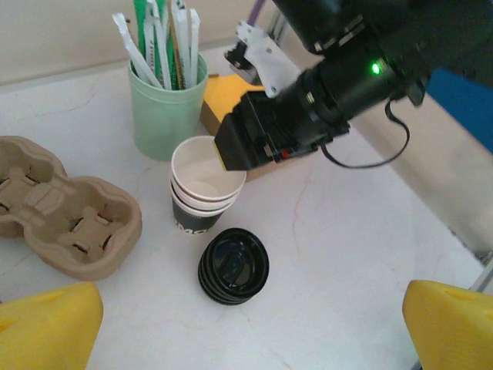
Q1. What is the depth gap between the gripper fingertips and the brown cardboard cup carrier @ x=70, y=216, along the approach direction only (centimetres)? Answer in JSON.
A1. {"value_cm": 24.1}

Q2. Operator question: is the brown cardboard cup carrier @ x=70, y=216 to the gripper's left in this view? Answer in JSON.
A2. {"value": true}

